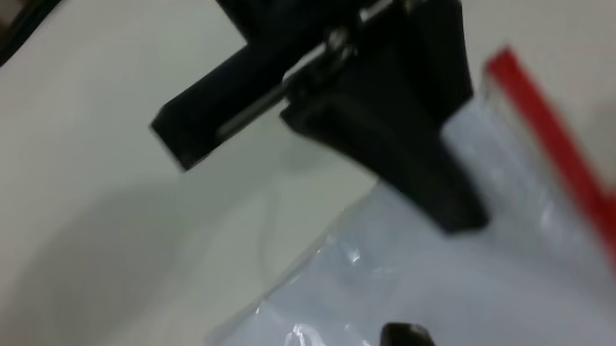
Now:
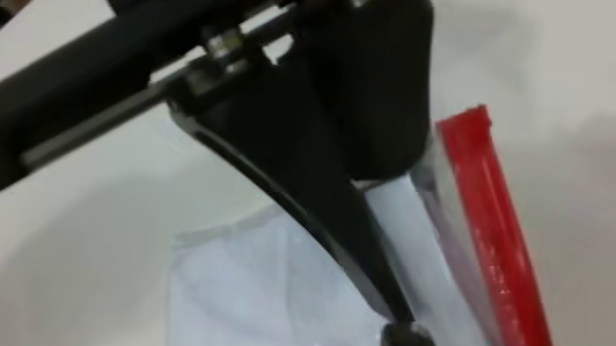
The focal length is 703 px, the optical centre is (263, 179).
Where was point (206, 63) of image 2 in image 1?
moved
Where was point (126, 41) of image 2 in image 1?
moved
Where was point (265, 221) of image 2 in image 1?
[271, 247]
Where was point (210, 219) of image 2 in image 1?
[221, 245]
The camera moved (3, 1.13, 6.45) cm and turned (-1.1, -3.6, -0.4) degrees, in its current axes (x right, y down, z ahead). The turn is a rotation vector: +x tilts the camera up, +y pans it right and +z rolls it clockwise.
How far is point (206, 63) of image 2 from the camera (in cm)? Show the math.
Match in image 1: it moved, so can't triangulate
Estimated depth ≈ 14.8 cm
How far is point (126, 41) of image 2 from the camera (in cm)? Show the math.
Match in image 1: it moved, so can't triangulate
Estimated depth ≈ 13.4 cm
